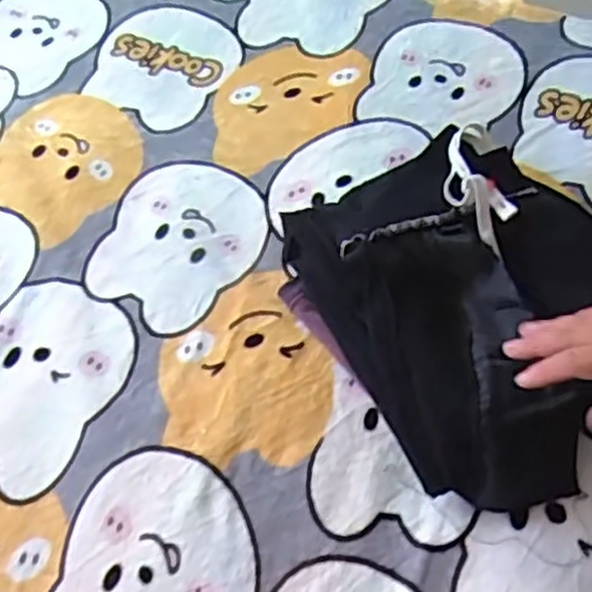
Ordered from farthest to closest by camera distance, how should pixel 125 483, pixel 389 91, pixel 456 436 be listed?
pixel 389 91, pixel 125 483, pixel 456 436

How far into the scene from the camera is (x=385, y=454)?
69.4cm

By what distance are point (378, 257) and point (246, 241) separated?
211 mm

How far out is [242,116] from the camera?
932mm

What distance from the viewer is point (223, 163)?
904 mm

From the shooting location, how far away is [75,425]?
0.741 m

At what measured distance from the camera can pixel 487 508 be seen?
642 mm

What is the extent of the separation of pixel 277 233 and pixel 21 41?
501mm

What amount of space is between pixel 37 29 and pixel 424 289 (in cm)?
70.0

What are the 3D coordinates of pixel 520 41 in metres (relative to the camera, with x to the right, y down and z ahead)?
(0.279, -0.317, 0.928)

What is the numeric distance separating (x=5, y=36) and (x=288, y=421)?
706 mm

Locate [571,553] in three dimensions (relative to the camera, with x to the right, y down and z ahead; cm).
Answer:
(22.4, 20.8, 62.7)

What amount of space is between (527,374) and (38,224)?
0.584m

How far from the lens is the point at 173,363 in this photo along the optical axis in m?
0.763

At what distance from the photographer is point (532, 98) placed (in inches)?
35.08

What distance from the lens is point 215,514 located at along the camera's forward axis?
678mm

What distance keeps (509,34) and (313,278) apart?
43.9 centimetres

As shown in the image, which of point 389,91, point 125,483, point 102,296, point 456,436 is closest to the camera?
point 456,436

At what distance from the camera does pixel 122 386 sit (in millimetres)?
764

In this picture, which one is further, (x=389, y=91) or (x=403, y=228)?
(x=389, y=91)

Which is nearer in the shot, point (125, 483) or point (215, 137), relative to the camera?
point (125, 483)

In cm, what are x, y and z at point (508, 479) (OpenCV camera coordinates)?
(17.5, 15.0, 63.3)
